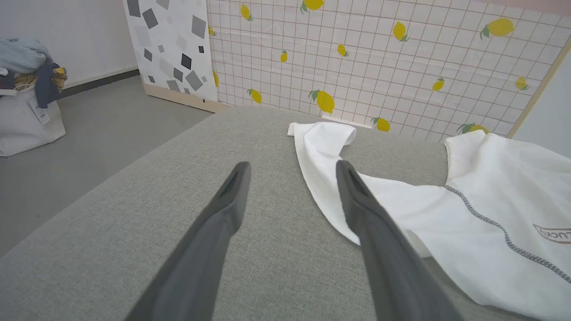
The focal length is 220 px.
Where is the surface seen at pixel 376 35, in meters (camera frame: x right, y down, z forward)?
(0.328, -0.410, 0.767)

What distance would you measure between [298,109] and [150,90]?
0.953 m

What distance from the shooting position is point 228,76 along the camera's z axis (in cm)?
108.1

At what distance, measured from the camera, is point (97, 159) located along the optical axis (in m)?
0.895

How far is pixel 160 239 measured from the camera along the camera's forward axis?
20.4cm

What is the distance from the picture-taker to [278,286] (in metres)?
0.173

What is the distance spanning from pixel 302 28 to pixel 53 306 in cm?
94.7

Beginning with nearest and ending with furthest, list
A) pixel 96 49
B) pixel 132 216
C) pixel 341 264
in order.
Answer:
pixel 341 264 → pixel 132 216 → pixel 96 49

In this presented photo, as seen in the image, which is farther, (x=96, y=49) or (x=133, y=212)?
(x=96, y=49)

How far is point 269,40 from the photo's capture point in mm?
915

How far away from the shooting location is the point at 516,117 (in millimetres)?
715

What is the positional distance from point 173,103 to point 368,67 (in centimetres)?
111.2

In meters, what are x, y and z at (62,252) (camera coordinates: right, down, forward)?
(-0.203, 0.093, 0.191)

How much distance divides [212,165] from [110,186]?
12.1 cm

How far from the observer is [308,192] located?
0.259 meters

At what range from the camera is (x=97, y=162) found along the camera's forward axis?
88.2cm

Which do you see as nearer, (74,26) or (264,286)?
(264,286)

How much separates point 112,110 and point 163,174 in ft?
4.249

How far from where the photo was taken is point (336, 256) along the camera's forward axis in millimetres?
194

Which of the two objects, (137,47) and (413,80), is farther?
(137,47)

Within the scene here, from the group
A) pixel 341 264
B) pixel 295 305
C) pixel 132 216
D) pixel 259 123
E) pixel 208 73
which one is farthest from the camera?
pixel 208 73

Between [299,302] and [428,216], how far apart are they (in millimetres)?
162

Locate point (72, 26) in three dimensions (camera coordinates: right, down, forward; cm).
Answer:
(-123.1, -72.9, 121.7)
